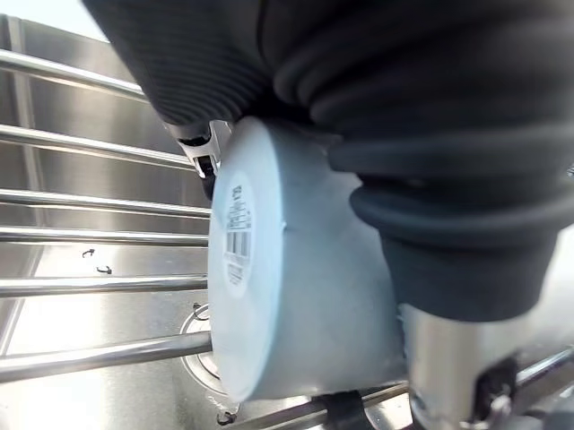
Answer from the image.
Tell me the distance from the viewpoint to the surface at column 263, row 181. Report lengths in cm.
It's about 8.2 cm away.
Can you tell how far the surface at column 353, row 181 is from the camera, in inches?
3.2 in, roughly.
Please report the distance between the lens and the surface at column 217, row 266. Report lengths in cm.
Close to 11.0 cm.
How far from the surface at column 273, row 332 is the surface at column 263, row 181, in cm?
About 4.3 cm.
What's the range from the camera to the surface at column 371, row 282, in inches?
Close to 3.2 in.
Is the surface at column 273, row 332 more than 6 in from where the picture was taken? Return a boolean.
false
